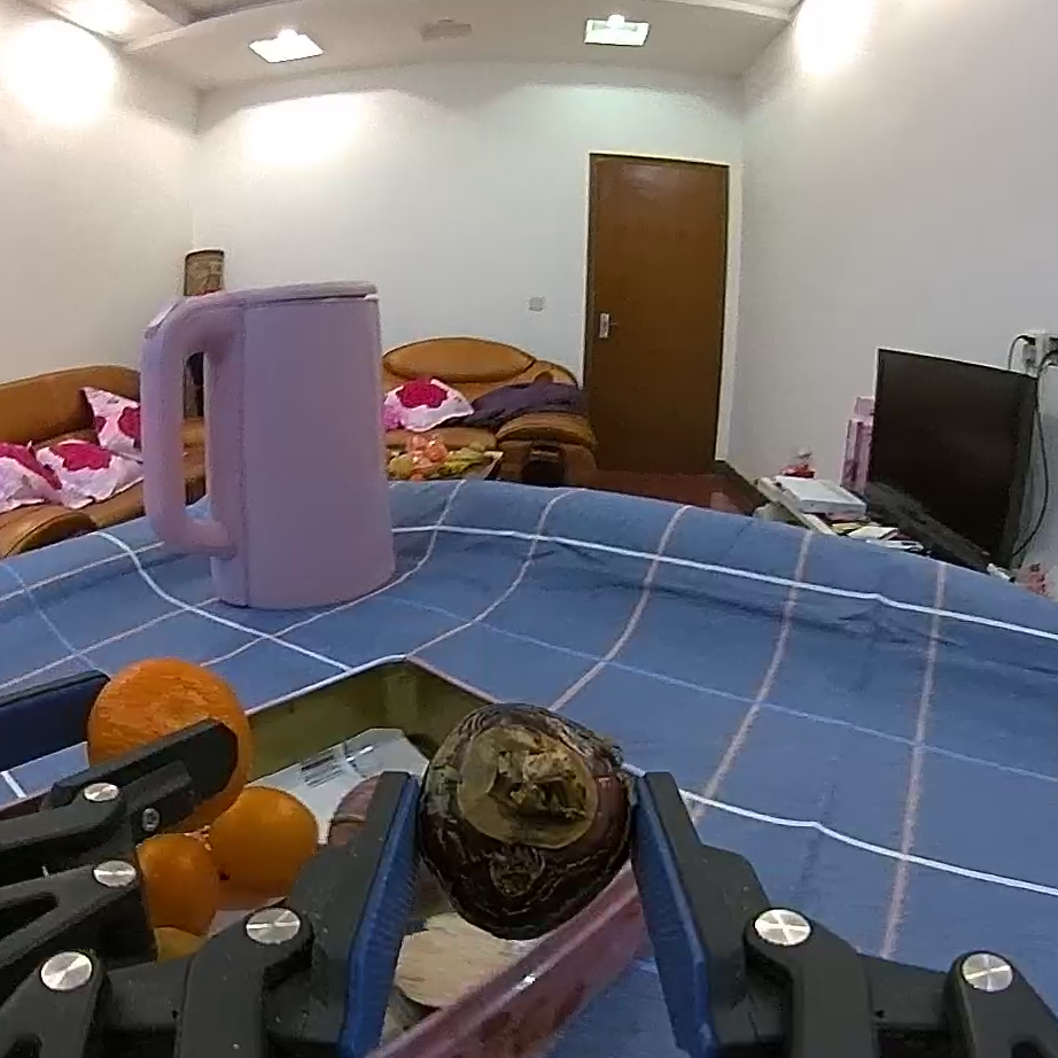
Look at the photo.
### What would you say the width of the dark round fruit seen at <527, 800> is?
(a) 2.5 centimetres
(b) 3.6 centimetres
b

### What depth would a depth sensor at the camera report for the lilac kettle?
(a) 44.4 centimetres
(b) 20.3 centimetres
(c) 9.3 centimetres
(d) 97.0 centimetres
a

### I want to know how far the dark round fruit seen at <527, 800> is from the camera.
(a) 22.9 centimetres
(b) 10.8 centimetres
b

